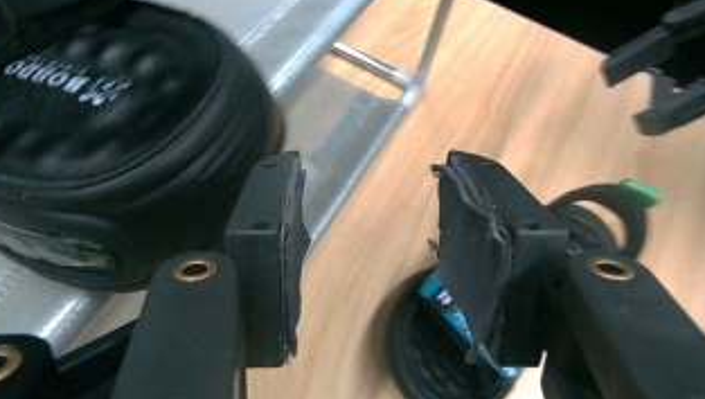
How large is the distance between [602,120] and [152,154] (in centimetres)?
41.8

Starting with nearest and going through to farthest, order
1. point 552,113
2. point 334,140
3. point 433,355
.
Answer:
point 433,355 → point 334,140 → point 552,113

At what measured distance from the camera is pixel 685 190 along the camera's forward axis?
1.317 ft

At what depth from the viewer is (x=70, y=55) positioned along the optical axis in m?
0.117

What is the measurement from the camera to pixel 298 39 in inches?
6.61

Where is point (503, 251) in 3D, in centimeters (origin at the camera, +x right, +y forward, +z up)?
(2.5, 8.1, -0.9)

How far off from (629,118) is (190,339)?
467 millimetres

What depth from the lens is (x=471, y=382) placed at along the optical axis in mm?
272

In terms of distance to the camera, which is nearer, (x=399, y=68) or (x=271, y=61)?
(x=271, y=61)

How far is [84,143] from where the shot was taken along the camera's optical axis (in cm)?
10.7

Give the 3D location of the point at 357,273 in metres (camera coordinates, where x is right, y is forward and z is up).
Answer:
(0.003, 0.330, -0.050)

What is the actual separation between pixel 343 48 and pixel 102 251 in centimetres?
35.4

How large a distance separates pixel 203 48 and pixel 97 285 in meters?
0.064

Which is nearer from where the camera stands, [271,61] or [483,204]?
[483,204]

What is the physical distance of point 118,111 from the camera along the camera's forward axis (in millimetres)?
111

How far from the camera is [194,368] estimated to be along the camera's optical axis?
0.182ft

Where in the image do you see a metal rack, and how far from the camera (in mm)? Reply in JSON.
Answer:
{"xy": [314, 3], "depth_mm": 178}

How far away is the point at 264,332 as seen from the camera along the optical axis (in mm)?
83
